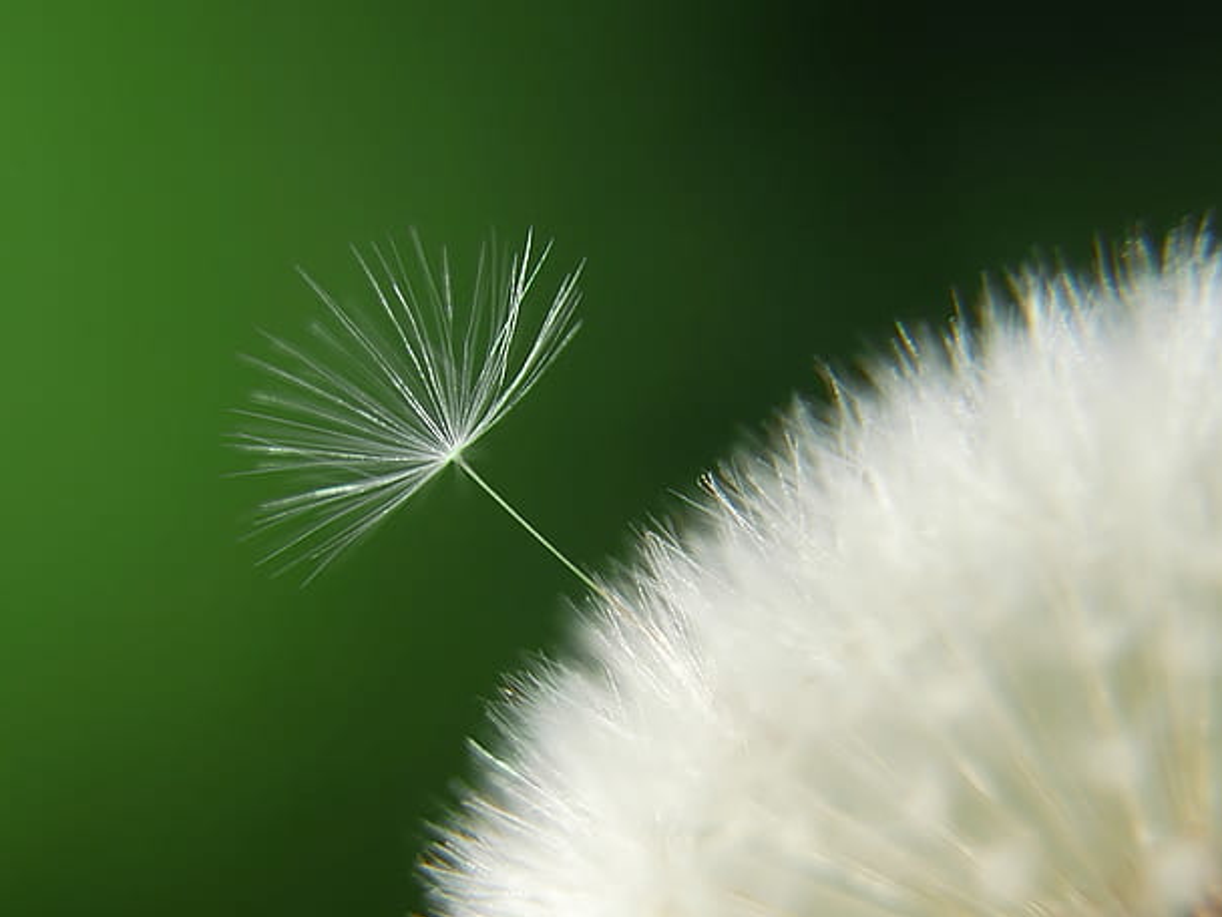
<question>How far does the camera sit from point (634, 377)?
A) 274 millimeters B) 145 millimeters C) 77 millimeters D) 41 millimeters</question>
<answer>C</answer>
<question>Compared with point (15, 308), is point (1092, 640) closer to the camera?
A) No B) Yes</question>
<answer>B</answer>
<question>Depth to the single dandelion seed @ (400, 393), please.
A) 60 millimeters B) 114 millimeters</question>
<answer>A</answer>
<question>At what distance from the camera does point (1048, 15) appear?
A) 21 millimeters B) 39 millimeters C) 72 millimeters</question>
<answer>C</answer>
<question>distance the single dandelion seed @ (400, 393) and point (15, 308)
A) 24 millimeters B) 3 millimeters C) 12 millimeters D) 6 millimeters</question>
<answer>A</answer>
